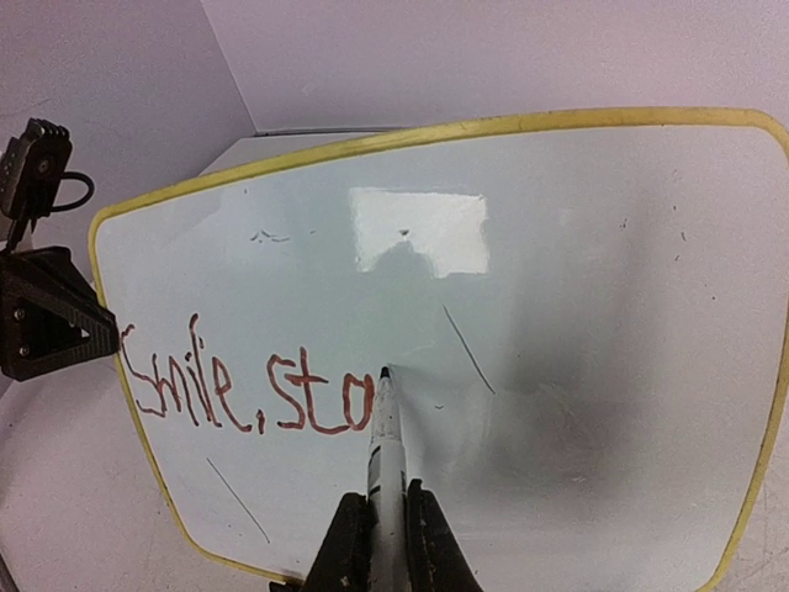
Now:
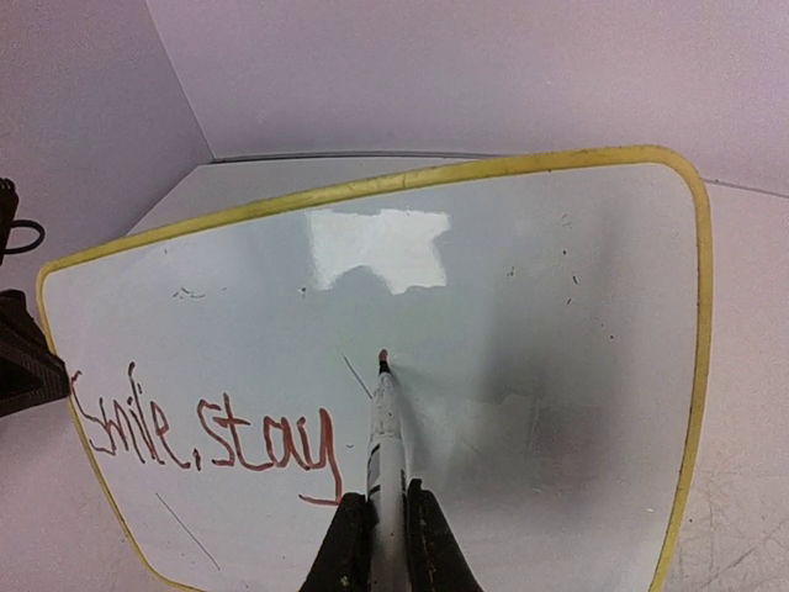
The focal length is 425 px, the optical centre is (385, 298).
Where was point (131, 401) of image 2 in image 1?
[189, 357]
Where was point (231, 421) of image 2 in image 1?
[305, 378]
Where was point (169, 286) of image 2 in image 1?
[247, 229]
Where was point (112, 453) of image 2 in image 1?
[162, 414]
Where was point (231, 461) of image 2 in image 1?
[300, 424]
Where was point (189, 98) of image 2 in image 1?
[235, 69]
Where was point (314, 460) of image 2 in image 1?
hidden
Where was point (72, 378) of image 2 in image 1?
[122, 332]
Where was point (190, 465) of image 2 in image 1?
[251, 428]
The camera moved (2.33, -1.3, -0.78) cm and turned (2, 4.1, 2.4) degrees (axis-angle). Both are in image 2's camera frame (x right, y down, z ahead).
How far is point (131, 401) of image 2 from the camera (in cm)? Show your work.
Same point in image 1: (189, 357)
Lens distortion: too large to triangulate
Depth by eye ≈ 17.3 cm
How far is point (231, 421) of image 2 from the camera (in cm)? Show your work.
Same point in image 1: (305, 378)
Lens distortion: too large to triangulate
Depth by eye ≈ 16.1 cm
